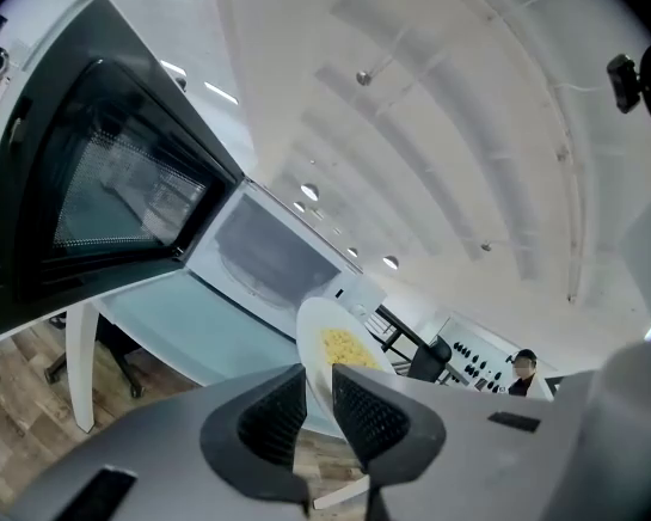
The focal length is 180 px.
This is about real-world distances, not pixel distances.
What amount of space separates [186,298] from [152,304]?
78 mm

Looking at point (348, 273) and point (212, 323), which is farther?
point (348, 273)

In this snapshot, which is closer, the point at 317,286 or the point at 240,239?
the point at 240,239

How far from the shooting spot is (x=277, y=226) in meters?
0.390

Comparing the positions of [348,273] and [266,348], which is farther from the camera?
[348,273]

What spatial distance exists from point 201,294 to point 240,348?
0.147 m

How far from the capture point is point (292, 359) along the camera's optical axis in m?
0.369

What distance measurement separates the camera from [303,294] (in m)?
0.465

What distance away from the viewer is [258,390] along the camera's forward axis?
70 mm

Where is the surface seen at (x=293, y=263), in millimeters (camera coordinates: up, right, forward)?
(-7, -77, 429)

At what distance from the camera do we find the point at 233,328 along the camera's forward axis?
0.321 metres

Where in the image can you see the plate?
(314, 325)

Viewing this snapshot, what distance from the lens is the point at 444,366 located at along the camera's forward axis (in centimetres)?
145.9

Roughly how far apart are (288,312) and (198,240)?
0.899 ft

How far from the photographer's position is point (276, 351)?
0.354 metres

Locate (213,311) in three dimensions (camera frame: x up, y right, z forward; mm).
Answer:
(-100, -226, 318)

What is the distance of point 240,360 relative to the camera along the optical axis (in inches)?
10.24

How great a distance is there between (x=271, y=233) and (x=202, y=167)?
0.205m
